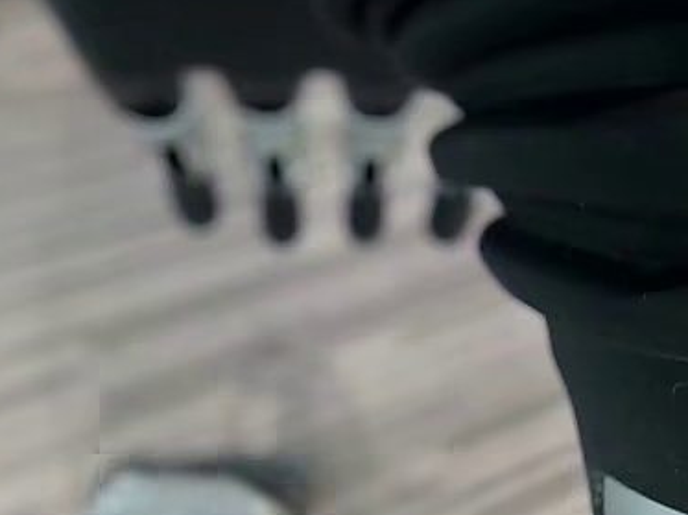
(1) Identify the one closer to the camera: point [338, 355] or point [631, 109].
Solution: Point [631, 109]
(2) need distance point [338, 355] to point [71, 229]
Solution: 28.7 cm
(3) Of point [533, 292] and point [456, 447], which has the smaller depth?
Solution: Point [533, 292]
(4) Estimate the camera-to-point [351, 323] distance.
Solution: 57.3 cm
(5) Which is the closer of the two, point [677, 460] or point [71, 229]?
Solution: Point [677, 460]
